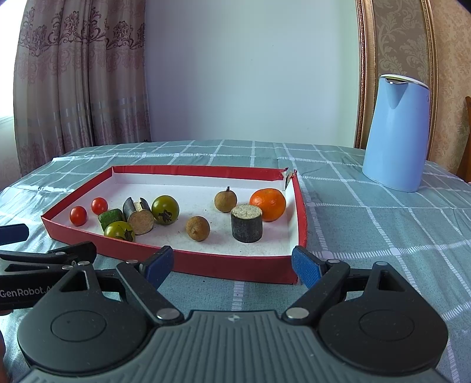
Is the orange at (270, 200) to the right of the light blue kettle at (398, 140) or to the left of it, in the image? left
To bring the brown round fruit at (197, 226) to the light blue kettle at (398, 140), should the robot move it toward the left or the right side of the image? right
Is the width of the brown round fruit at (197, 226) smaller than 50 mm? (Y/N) Y
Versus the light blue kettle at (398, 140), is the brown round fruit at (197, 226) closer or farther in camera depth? closer
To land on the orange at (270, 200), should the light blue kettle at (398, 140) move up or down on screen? down
